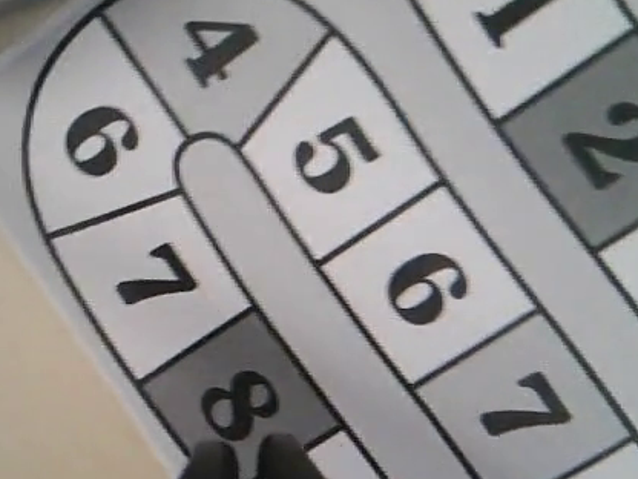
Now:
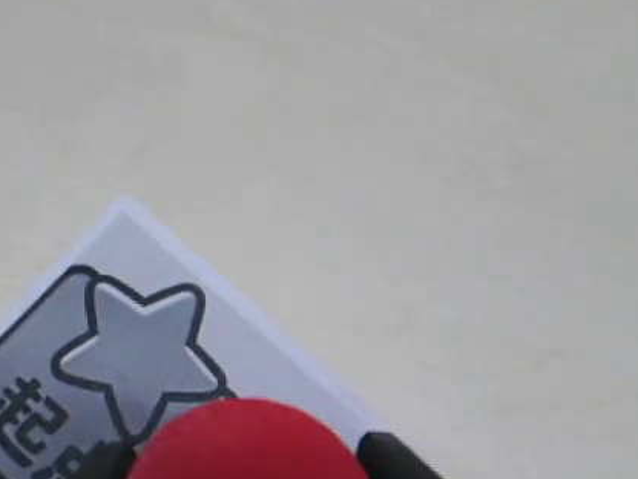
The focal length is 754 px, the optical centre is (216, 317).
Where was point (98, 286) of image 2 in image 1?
out of view
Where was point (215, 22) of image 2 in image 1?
out of view
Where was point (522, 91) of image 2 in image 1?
out of view
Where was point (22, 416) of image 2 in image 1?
out of view
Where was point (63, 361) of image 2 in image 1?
out of view
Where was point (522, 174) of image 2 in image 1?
out of view
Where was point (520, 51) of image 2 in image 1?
out of view
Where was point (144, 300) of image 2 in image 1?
out of view
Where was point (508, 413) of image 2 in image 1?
out of view
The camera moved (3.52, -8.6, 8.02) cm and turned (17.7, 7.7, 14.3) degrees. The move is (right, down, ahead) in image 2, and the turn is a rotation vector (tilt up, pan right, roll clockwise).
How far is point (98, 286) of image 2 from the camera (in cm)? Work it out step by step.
Match in image 1: out of view, so can't triangulate
Estimated depth ≈ 17.7 cm
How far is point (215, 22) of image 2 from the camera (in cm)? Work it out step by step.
Match in image 1: out of view, so can't triangulate
Estimated depth ≈ 19.4 cm
